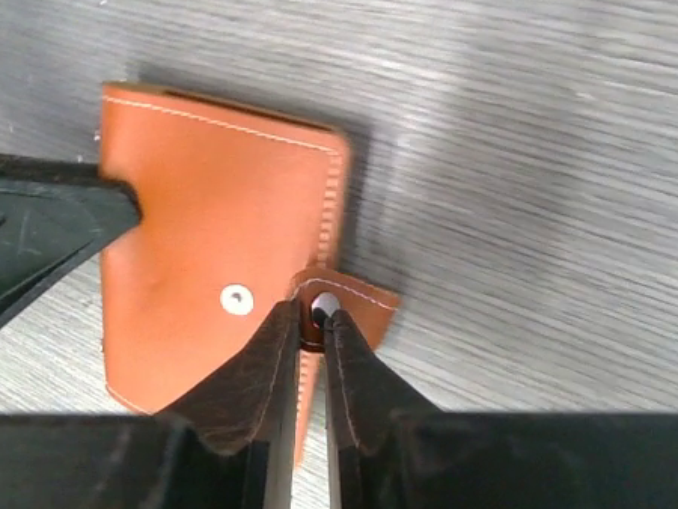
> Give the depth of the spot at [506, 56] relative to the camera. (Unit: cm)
13
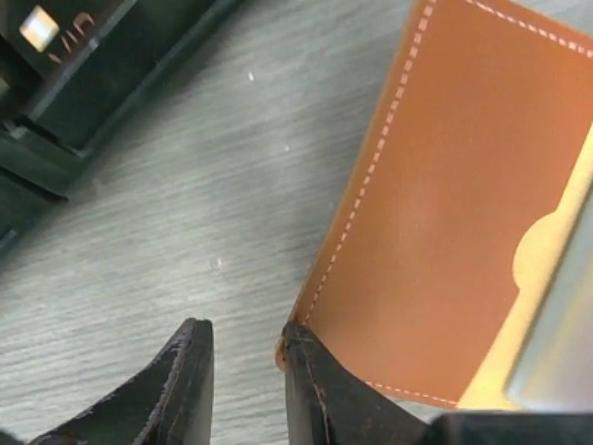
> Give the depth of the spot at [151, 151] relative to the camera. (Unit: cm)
20
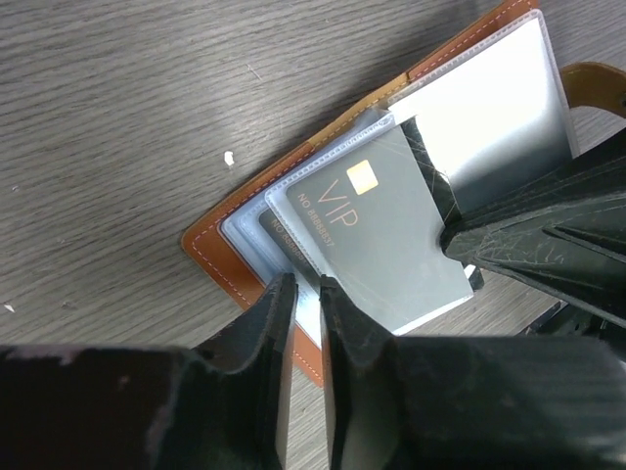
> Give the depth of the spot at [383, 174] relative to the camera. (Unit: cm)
14
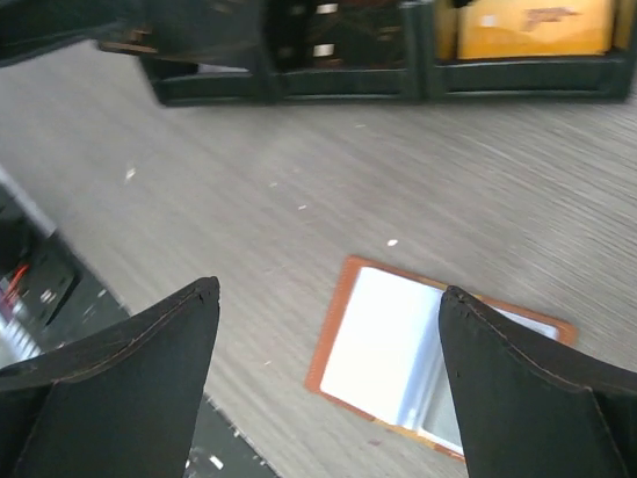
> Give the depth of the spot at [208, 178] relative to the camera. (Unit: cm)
41
